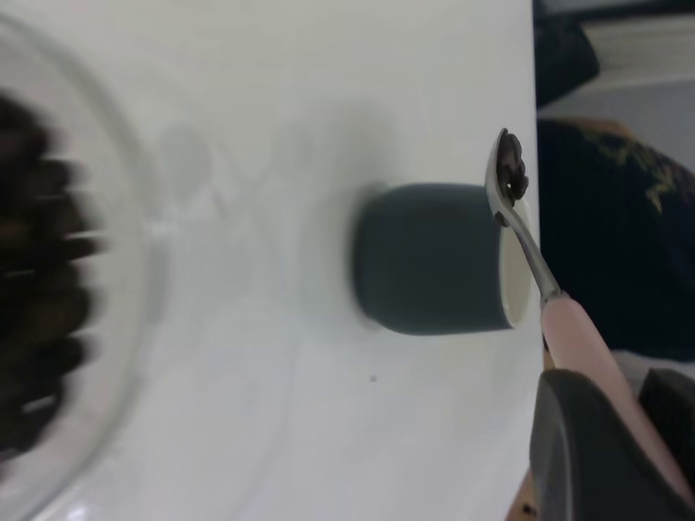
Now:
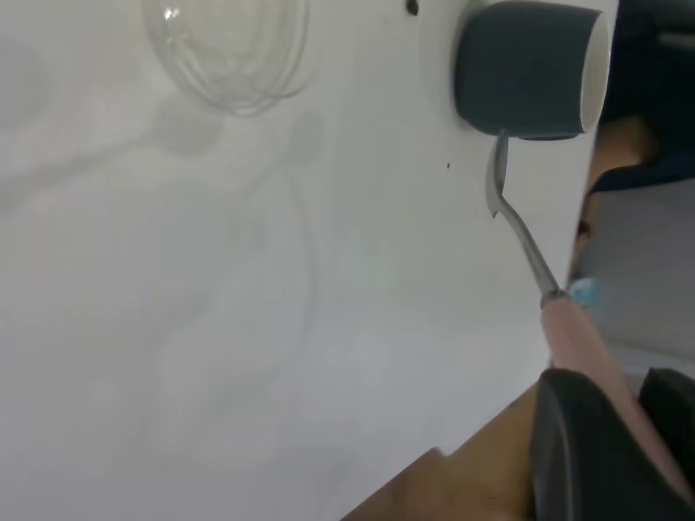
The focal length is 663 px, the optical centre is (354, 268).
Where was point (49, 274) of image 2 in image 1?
out of view
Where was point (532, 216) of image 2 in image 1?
hidden
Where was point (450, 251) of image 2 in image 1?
[397, 450]
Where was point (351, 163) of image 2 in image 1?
[237, 498]
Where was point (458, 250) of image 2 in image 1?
[407, 437]
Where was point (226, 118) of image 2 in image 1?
out of view
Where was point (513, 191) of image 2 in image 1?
hidden
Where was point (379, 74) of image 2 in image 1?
[248, 371]
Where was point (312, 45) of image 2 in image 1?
[136, 433]
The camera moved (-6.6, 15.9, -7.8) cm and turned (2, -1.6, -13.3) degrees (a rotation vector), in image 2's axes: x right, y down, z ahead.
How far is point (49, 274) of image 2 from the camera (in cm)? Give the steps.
In image 1: out of view, so can't triangulate
Estimated depth ≈ 22.1 cm
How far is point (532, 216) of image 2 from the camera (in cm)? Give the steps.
In image 1: hidden, so can't triangulate
Estimated depth ≈ 72.9 cm
